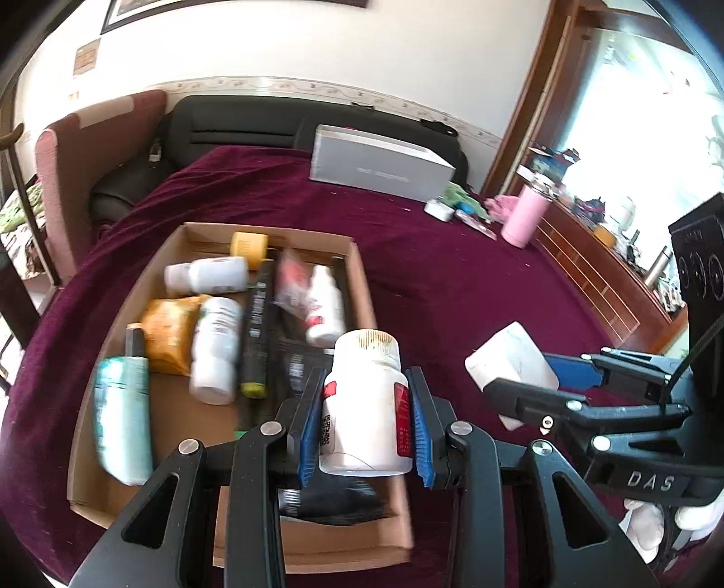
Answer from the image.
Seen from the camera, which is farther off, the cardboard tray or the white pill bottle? The cardboard tray.
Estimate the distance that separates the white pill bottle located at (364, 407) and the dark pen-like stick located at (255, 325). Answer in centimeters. ~13 cm.
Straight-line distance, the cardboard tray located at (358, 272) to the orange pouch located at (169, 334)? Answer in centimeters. ~18 cm.
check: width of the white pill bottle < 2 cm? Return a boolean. False
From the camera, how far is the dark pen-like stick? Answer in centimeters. ~19 cm.
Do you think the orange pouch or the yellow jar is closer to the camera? The orange pouch.
